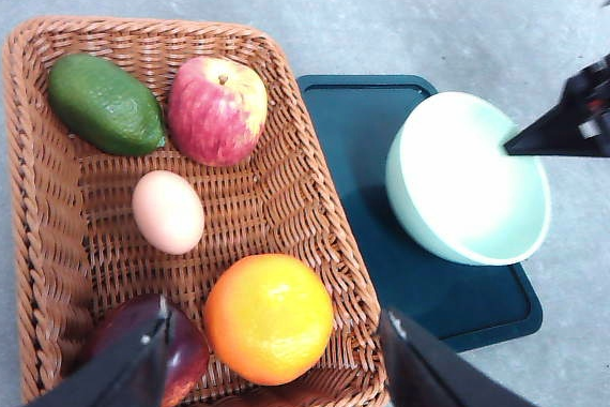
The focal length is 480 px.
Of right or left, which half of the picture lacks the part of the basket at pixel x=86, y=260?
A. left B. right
B
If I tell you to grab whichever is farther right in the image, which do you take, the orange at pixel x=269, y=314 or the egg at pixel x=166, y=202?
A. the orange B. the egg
A
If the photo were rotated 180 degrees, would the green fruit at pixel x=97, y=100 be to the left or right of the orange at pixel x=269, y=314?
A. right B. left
A
